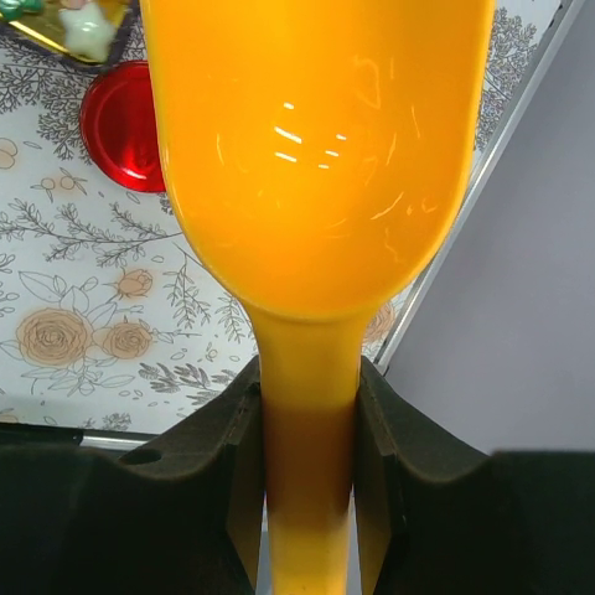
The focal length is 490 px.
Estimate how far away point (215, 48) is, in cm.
8.6
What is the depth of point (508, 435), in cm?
34.2
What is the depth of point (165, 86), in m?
0.089
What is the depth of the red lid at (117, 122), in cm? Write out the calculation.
Physical span ≈ 5.5 cm
Edge pixels: (111, 71), (126, 187)
Span in pixels = sqrt((126 - 111)^2 + (187 - 71)^2) = 117 px
Depth = focal length * physical span / span in pixels = 490 * 5.5 / 117 = 23.0 cm
